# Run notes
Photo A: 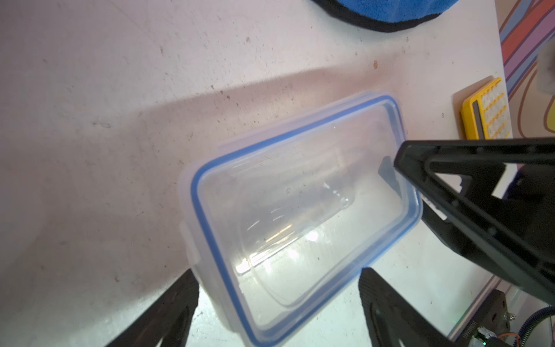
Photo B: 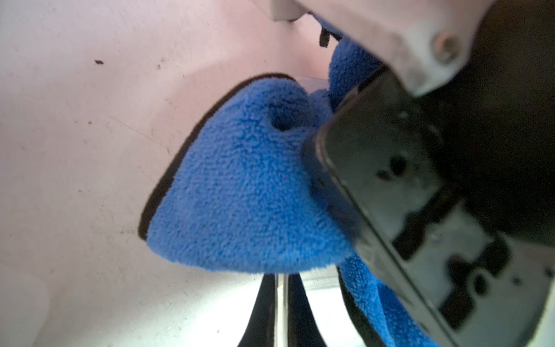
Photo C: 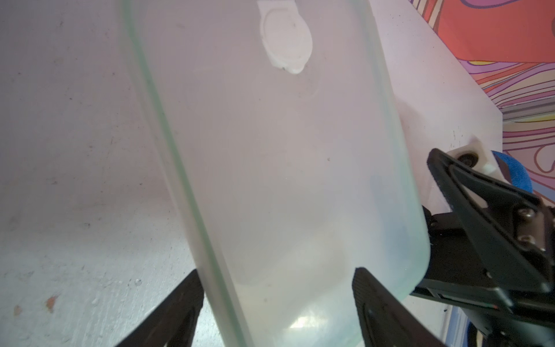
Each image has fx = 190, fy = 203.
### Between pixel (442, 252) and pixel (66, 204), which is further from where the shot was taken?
Pixel (442, 252).

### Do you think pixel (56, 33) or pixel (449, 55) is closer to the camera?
Pixel (56, 33).

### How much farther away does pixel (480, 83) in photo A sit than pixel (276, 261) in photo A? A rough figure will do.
14 cm.

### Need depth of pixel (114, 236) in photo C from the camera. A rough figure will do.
12 cm.

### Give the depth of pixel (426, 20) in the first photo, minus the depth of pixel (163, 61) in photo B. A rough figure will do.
9 cm.

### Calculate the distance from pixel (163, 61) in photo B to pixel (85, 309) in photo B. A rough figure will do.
15 cm.

